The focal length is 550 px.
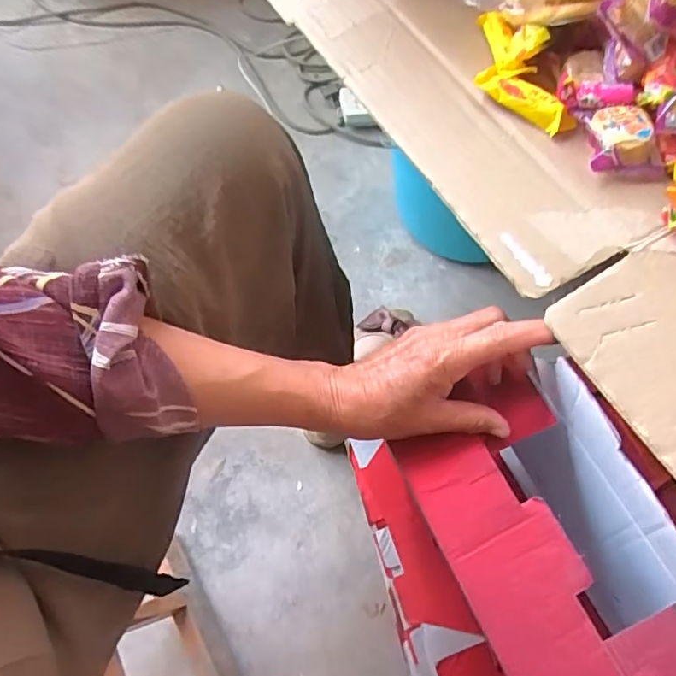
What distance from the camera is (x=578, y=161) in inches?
14.51

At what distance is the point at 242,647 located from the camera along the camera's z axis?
652mm

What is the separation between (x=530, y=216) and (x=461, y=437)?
15.9 cm

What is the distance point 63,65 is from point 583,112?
115.7cm

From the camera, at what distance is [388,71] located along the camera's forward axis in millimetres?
435

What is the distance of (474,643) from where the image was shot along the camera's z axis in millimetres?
531

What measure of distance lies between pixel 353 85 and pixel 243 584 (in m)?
0.58

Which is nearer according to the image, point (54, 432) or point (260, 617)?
point (54, 432)

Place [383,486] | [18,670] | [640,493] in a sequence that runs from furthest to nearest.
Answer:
[383,486]
[640,493]
[18,670]

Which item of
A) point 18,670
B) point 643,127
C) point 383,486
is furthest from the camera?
point 383,486

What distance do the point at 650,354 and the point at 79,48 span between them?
4.189 feet

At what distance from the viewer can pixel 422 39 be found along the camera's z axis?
44.4 centimetres

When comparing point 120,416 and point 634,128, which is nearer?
point 120,416

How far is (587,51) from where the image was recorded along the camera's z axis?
39.4 centimetres

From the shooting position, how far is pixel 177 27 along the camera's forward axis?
1.22 m

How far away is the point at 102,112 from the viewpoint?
116.6cm

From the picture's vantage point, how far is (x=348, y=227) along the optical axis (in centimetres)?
96.3

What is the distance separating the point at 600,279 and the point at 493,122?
0.473ft

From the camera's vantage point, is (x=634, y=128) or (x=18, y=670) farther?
(x=634, y=128)

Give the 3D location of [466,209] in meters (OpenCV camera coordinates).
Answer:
(0.089, -0.087, 0.373)

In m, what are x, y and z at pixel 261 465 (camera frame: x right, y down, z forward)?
(-0.103, 0.177, 0.763)

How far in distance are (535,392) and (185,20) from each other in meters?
1.19

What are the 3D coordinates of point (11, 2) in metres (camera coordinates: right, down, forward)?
(-0.654, -0.676, 1.223)
